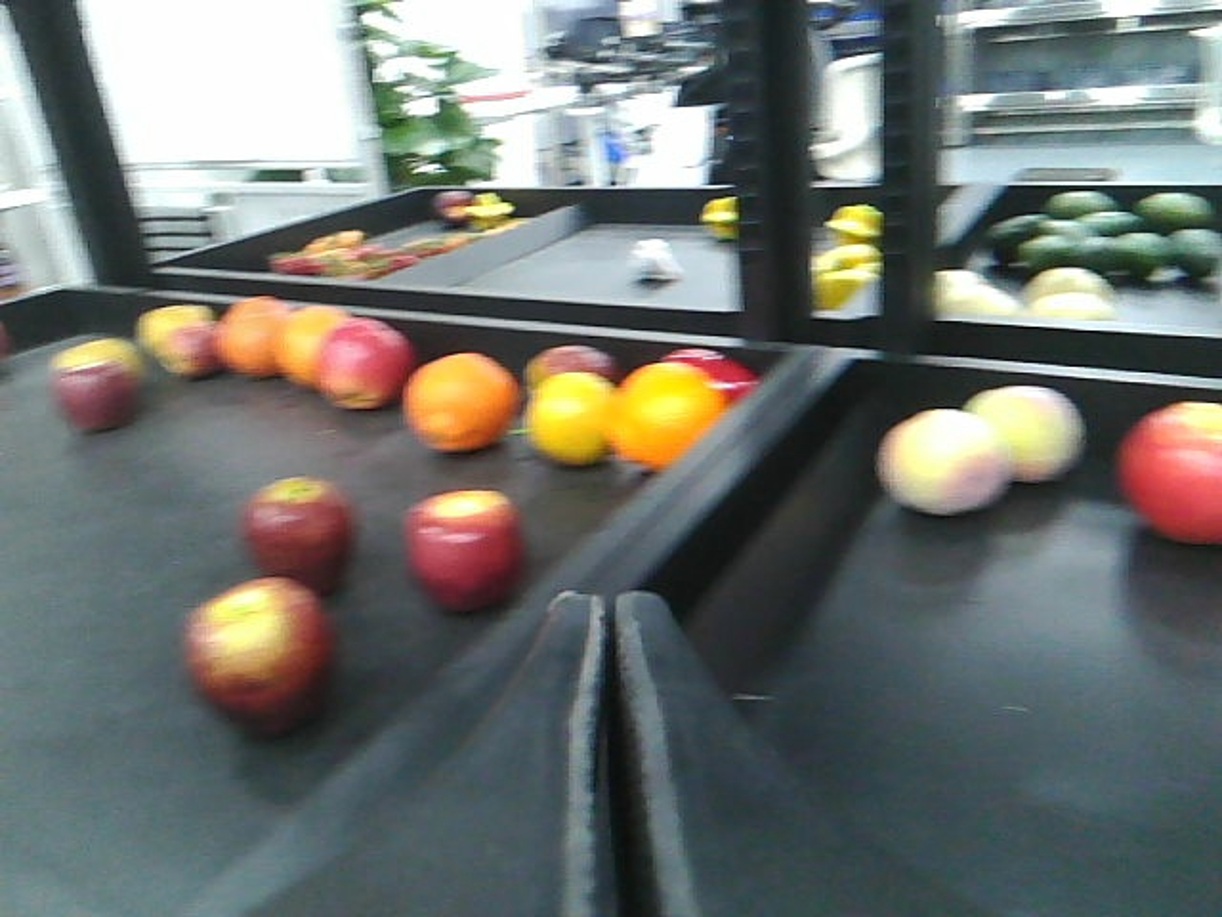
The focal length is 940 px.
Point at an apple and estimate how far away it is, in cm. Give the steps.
Pixel: (461, 533)
Opposite edges: (455, 492), (474, 609)
Apparent span = sqrt((474 - 455)^2 + (609 - 492)^2) = 119 px
Actual span ≈ 8.0 cm
Depth = focal length * actual span / apparent span = 940 * 8.0 / 119 = 63.2 cm
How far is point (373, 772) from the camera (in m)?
0.410
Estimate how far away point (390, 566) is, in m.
0.710
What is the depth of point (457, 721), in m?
0.436
